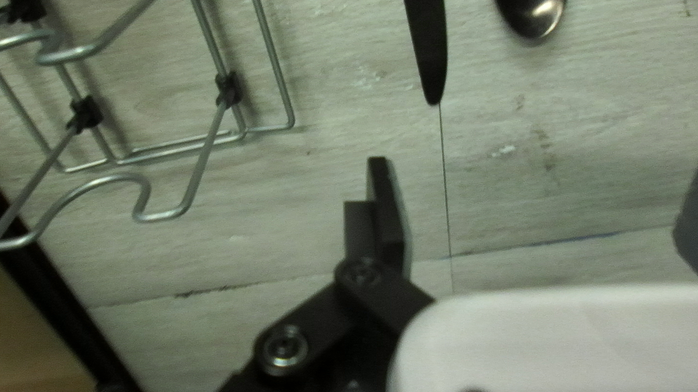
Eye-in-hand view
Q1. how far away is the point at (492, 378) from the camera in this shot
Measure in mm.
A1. That's 73 mm.

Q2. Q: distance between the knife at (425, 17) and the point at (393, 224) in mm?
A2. I get 197 mm.

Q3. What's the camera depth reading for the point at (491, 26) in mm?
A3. It's 287 mm away.

